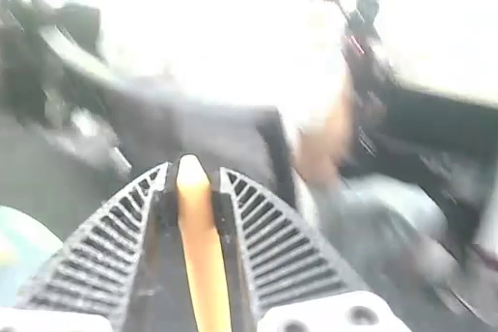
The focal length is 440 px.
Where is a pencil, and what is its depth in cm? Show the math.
Position in the image: (201, 265)
Opposite edges: (184, 257), (221, 251)
Size in pixels = √((221 − 184)² + (257 − 251)²) = 37 px
True size ≈ 1.2 cm
Depth = focal length × true size ÷ size in pixels = 440 × 1.2 ÷ 37 = 14.3 cm
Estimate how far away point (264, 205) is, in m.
0.108
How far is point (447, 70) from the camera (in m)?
1.241
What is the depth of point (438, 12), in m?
1.220
